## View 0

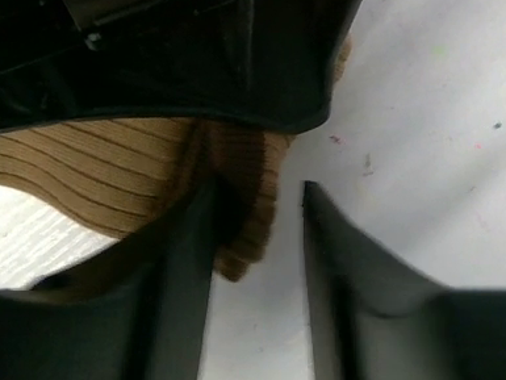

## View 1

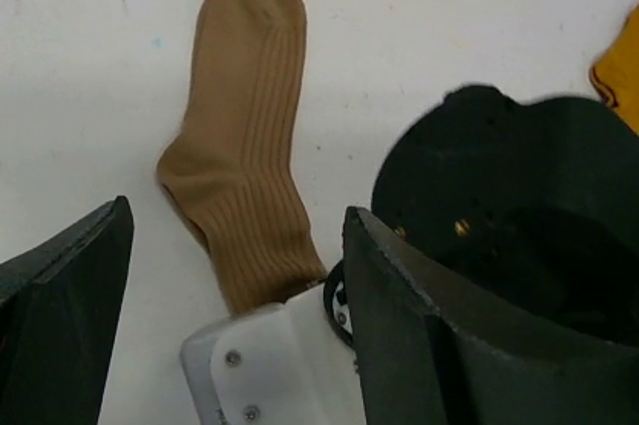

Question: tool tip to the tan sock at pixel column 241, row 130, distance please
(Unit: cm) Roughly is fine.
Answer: Around 24 cm.

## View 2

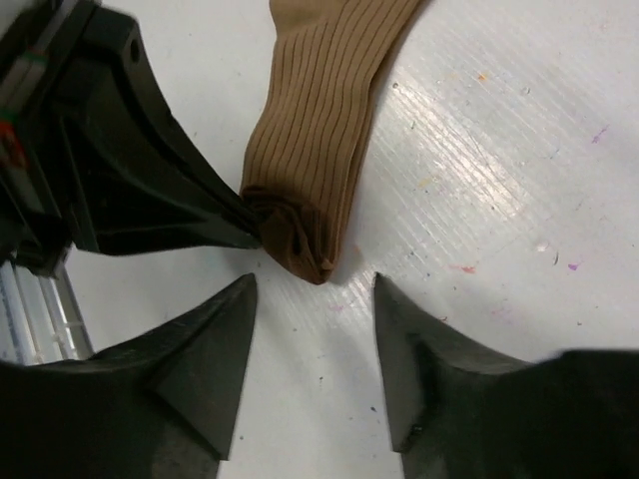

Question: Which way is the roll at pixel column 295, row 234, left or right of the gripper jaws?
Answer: Left.

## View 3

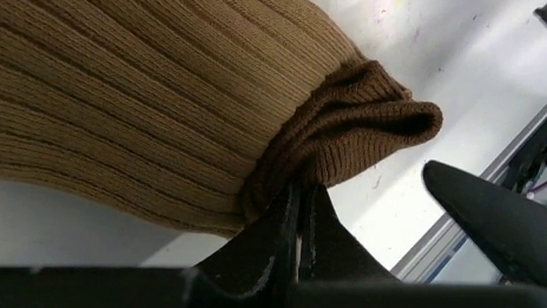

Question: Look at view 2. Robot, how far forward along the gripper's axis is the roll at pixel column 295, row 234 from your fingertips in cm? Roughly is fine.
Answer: Around 5 cm.

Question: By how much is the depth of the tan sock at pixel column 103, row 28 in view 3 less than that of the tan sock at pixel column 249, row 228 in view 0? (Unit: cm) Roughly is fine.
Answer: 6 cm.

